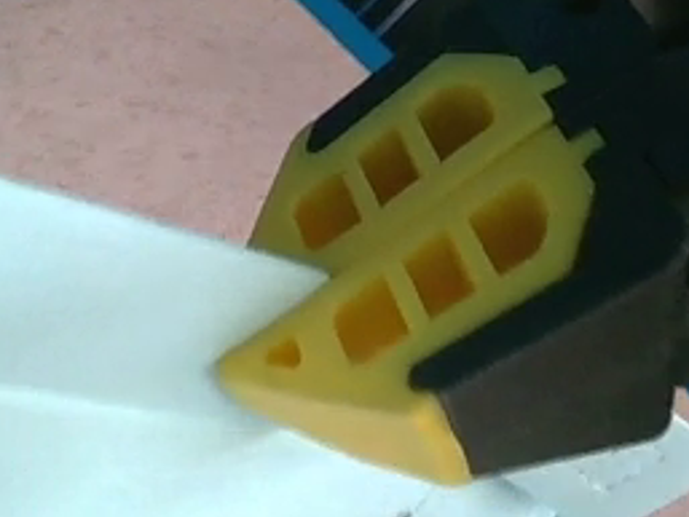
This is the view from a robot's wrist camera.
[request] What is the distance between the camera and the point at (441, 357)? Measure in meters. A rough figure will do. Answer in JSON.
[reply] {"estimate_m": 0.14}
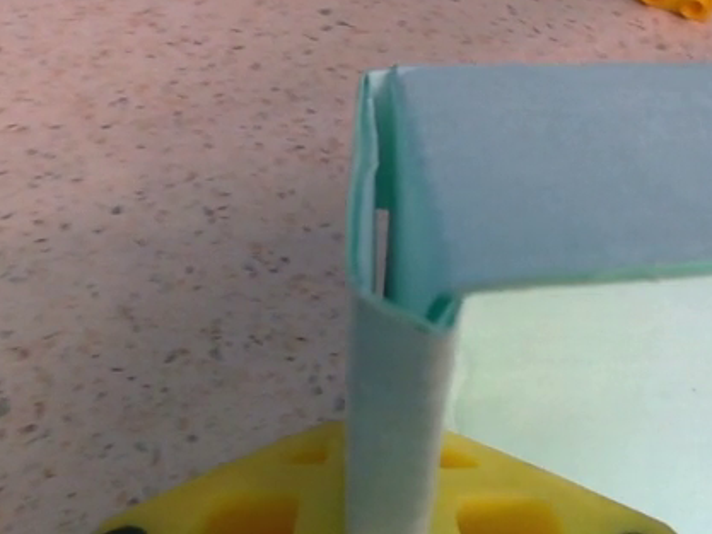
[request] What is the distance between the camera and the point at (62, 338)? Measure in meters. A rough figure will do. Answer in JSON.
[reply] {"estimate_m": 0.18}
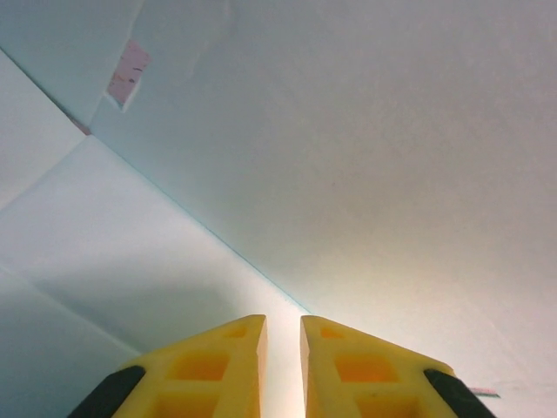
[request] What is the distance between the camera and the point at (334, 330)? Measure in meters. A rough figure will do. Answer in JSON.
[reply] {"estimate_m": 0.08}
